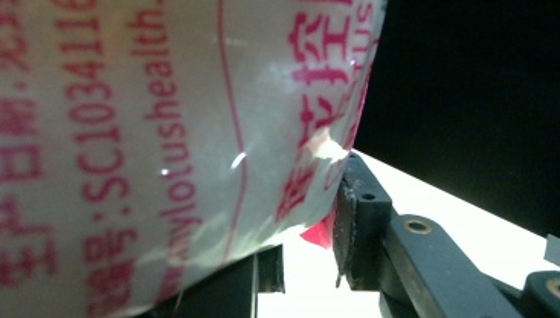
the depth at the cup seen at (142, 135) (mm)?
About 45 millimeters.
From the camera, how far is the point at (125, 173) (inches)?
About 1.8 inches.
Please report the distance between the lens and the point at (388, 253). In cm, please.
About 7.6 centimeters.
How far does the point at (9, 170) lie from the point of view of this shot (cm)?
About 3.9 centimeters.
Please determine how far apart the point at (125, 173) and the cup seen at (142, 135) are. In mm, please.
About 6 millimeters.
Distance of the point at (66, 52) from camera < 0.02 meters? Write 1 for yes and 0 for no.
0
